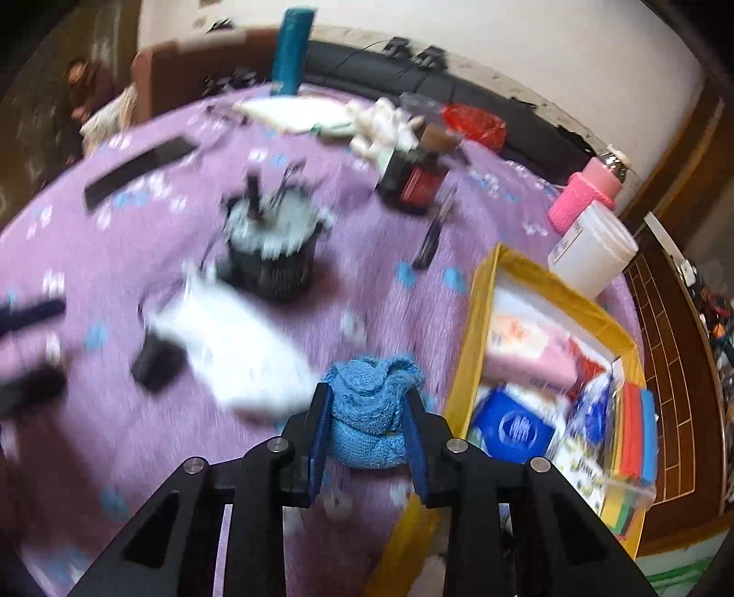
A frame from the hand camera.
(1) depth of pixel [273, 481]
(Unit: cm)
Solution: 6.4 centimeters
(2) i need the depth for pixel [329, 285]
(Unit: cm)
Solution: 20.2 centimeters
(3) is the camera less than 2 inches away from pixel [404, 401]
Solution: no
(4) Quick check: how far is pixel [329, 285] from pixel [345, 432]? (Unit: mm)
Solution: 118 millimeters
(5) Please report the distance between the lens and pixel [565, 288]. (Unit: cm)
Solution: 21.7 centimeters
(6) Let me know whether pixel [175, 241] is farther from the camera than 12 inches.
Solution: no
